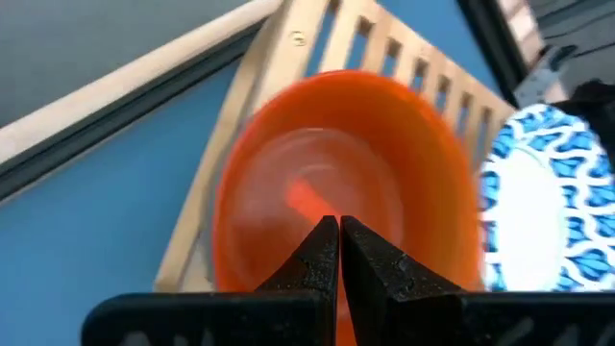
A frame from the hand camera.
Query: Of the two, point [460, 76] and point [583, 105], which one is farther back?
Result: Point [583, 105]
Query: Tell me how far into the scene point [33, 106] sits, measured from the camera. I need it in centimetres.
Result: 26.3 cm
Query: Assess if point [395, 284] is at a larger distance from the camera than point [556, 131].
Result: No
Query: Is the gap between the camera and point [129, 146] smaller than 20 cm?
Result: No
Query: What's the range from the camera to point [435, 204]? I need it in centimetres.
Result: 15.6 cm
